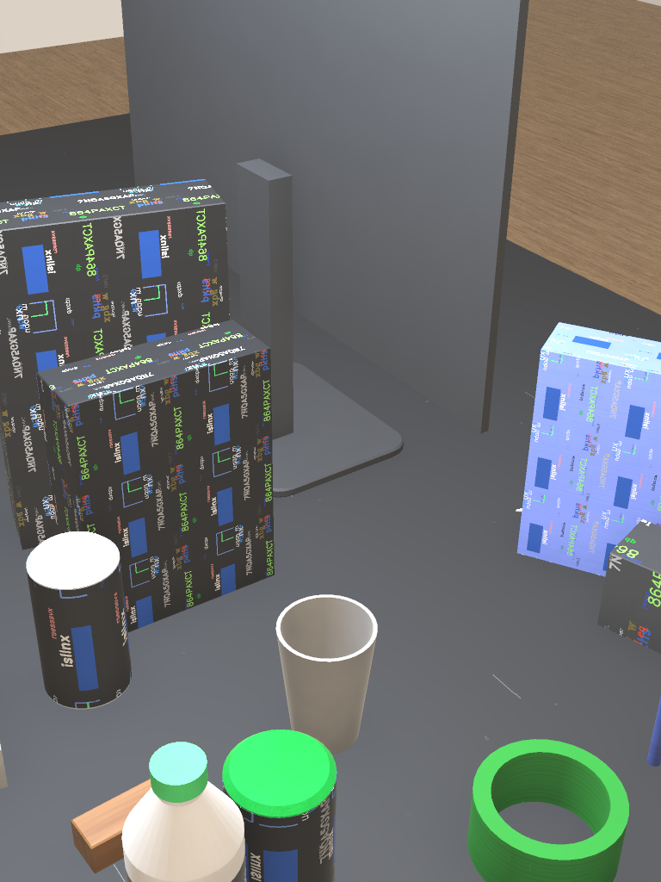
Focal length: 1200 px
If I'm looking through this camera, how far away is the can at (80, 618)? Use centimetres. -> Looks like 84.6 cm.
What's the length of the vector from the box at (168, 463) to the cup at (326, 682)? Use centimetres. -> About 21.5 cm apart.
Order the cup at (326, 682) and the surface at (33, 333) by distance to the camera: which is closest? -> The cup at (326, 682).
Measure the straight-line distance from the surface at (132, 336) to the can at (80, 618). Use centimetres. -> It's about 25.9 cm.
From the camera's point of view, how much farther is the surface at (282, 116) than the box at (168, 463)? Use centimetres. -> Close to 14.7 cm.
